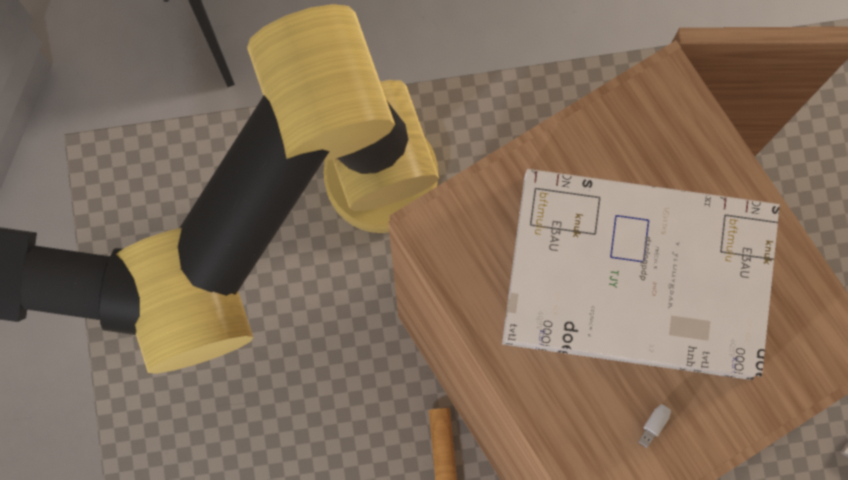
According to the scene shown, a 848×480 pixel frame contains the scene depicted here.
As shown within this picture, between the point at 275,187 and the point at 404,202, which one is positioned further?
the point at 404,202

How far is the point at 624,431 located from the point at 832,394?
166 mm

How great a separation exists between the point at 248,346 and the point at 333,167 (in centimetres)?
23.5

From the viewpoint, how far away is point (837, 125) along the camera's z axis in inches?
72.14

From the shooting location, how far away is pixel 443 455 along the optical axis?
1735 mm

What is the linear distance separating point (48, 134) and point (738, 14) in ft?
4.07

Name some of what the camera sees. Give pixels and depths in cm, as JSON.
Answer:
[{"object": "plug", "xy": [655, 425], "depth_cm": 116.0}]

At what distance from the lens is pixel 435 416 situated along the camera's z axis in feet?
5.72

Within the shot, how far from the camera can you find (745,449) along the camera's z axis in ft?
3.83

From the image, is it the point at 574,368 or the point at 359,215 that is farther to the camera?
the point at 359,215

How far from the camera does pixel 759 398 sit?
117.6cm

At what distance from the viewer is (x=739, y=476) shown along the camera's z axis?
1757mm

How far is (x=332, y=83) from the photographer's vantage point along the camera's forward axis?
1316mm

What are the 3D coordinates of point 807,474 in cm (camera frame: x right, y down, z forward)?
(44.9, 27.5, 175.7)

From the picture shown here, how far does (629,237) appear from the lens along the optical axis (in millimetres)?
1167

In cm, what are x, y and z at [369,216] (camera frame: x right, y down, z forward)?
(-6.4, -2.8, 177.5)

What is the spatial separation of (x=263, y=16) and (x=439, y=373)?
117.1 cm

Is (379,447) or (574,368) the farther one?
(379,447)
